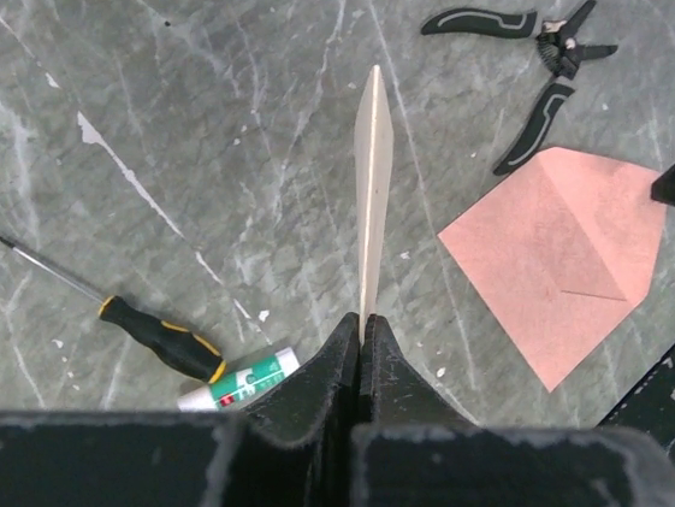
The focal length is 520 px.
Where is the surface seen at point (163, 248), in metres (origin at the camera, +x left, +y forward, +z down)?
(0.116, 0.360, -0.003)

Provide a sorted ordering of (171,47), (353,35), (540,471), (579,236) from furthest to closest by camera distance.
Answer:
1. (579,236)
2. (353,35)
3. (171,47)
4. (540,471)

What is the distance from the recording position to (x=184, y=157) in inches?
14.32

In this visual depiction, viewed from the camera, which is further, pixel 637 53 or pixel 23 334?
pixel 637 53

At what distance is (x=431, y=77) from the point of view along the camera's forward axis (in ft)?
1.310

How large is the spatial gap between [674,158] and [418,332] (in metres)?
0.290

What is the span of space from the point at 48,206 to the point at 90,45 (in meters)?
0.108

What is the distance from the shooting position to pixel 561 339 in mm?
418

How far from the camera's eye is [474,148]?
0.406 meters

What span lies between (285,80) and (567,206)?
248 mm

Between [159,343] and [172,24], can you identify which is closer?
[159,343]

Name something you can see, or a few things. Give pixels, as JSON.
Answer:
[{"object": "letter", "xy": [371, 175]}]

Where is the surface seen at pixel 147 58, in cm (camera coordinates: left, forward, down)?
(12.5, 36.0, -13.0)

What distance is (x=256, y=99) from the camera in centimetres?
37.3

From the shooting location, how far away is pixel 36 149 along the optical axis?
0.347m

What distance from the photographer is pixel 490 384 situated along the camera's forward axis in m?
0.407

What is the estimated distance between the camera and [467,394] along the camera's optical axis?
1.322 ft

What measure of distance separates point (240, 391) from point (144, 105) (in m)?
0.200
